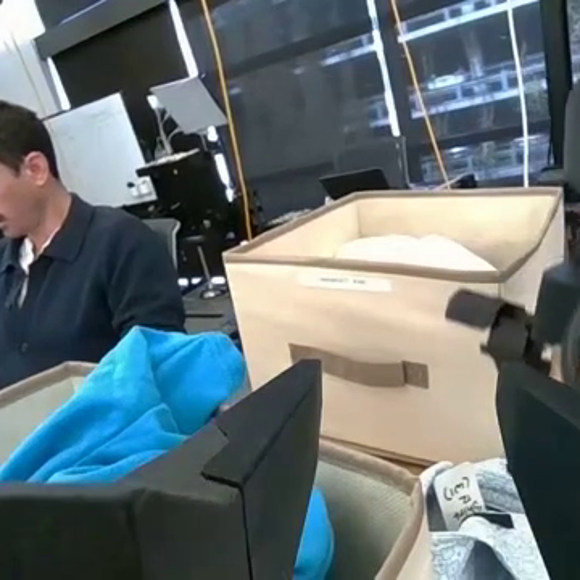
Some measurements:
1. distance camera the white tag @ <458, 490>
Answer in centimetres. Answer in a sentence.
The depth is 39 cm.
2. I'm curious how wide the white tag @ <458, 490> is. Answer in centimetres. Answer in a sentence.
I'd put it at 3 cm.
